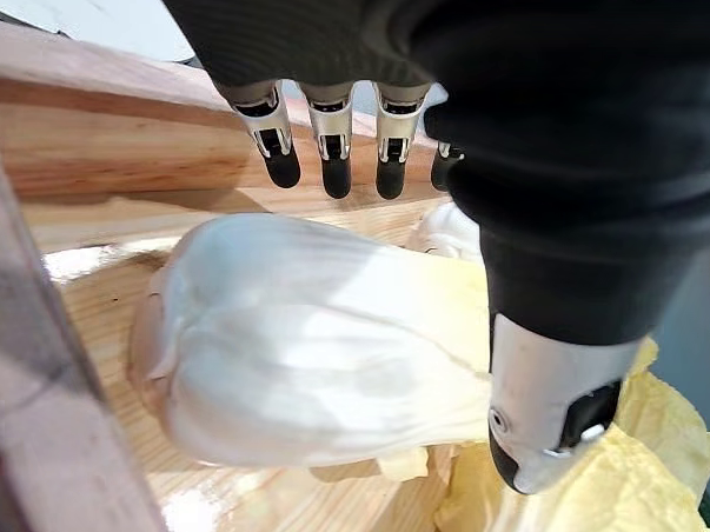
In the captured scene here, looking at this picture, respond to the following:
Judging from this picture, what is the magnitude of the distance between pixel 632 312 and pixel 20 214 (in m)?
0.125

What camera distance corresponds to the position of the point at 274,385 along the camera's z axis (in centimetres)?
9.7

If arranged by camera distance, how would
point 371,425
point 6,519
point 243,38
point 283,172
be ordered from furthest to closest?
point 283,172
point 371,425
point 243,38
point 6,519

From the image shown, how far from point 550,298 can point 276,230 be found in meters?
0.087

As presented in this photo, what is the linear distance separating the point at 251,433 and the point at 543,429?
2.88 inches

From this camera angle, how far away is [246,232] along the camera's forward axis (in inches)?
4.55

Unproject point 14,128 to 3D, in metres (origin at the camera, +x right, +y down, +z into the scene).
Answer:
(-0.101, -0.041, 0.111)

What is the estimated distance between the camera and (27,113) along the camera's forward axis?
0.110m

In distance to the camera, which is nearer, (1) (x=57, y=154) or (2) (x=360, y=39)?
(2) (x=360, y=39)

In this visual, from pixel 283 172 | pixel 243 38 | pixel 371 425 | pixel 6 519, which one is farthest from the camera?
pixel 283 172

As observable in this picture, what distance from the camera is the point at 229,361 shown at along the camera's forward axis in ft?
0.312

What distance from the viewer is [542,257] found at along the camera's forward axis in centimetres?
6.0

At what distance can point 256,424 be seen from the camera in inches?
3.66

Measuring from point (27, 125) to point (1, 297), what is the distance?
74 mm

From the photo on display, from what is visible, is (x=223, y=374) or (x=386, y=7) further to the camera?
(x=223, y=374)

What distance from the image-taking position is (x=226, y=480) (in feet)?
0.381

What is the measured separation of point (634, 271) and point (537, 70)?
0.036 m

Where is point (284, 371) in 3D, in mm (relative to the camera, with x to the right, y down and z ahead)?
(-20, 30, 100)

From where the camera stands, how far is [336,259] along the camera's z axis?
129mm

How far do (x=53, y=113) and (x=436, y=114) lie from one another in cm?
12.1

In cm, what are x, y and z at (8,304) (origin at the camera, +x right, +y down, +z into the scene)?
(-6.4, 0.7, 6.8)

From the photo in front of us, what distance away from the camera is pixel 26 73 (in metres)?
0.103

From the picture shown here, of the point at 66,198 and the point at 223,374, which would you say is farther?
the point at 66,198
